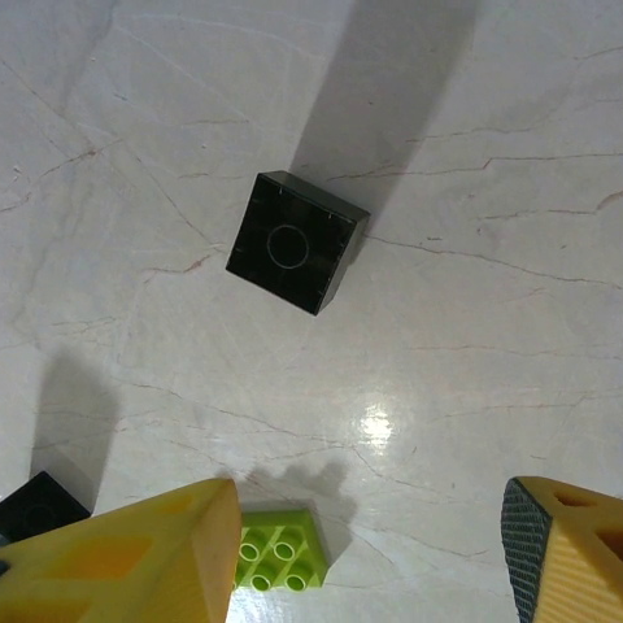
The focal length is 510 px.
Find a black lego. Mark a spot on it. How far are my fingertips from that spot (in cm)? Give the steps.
Where the fingertips would meet: pixel (372, 505), depth ≈ 9.3 cm
Black lego: pixel (296, 243), depth ≈ 14.9 cm
Forward = object depth - fingertip depth = 14.9 - 9.3 = 5.6 cm
Right of the fingertips ≈ -2.1 cm
Down from the fingertips ≈ -5.5 cm
Straight-line distance = √(forward² + right² + down²) = √(5.6² + (-2.1)² + (-5.5)²) = 8.1 cm
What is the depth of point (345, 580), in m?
0.216
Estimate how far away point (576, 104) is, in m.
0.141
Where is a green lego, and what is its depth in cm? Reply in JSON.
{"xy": [279, 550], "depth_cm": 20.2}
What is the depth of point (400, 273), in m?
0.168
